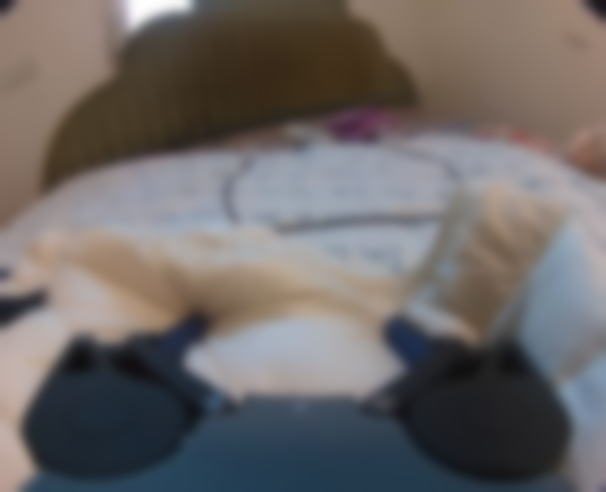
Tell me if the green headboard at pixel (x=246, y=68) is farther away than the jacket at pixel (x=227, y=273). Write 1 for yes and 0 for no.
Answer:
1
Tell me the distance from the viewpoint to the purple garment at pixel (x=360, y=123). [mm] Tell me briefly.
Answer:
Estimated at 733 millimetres.
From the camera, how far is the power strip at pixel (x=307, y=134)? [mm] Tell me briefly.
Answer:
Somewhere near 739 millimetres.
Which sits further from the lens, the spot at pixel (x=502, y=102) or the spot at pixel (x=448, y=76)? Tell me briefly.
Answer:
It's the spot at pixel (x=448, y=76).
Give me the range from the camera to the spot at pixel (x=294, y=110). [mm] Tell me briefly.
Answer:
Depth: 1132 millimetres.
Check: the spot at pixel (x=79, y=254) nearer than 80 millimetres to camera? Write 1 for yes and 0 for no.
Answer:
0
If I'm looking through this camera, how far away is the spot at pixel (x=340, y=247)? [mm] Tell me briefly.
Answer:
About 231 millimetres from the camera.
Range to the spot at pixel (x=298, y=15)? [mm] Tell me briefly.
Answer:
Estimated at 912 millimetres.
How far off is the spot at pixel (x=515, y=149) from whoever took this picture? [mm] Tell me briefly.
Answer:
335 millimetres.
